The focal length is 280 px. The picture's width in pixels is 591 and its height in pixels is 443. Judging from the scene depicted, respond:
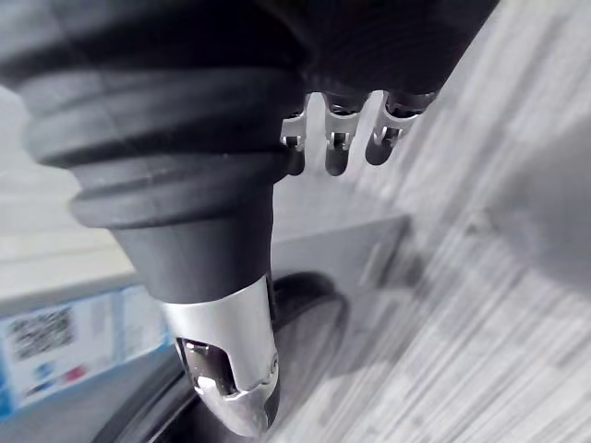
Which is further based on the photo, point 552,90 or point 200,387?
point 552,90

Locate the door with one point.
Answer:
[306,313]

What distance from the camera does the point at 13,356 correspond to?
132 millimetres

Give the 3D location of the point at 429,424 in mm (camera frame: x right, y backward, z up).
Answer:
(345, -673, -468)

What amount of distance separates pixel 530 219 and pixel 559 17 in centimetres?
34.0

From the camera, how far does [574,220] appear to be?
1.506ft

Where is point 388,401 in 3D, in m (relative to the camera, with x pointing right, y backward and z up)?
(0.266, -0.739, -0.452)

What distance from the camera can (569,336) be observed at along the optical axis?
1.598ft

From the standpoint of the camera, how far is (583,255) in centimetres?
45.9

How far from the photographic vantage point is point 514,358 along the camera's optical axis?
54.5 cm

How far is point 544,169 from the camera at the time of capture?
1.567 ft

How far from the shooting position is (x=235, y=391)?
8.7 cm

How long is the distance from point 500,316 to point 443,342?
0.133 metres

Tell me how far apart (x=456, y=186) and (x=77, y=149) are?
650 mm

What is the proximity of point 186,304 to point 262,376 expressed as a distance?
0.040 m

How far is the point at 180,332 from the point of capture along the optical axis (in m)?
0.076

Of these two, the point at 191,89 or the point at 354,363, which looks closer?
the point at 191,89

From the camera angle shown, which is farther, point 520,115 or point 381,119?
point 520,115
